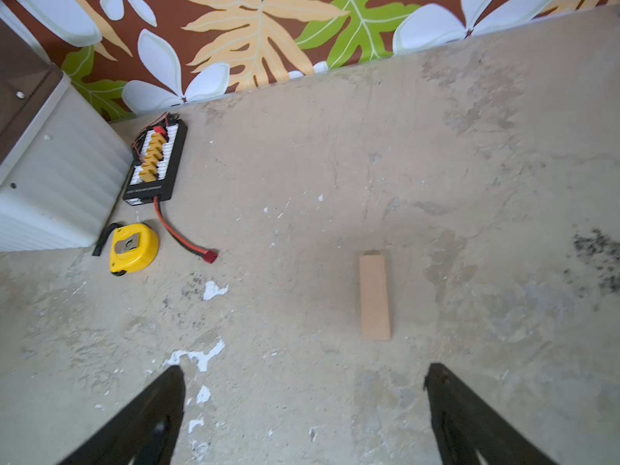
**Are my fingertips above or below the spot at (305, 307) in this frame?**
The fingertips appear below the spot at (305, 307) in the frame.

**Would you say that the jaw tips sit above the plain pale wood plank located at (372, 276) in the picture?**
No.

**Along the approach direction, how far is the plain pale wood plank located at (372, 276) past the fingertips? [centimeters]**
Estimated 15.8 centimeters.

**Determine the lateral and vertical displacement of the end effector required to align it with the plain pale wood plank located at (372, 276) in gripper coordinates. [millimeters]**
Move 73 millimeters right and 73 millimeters down.

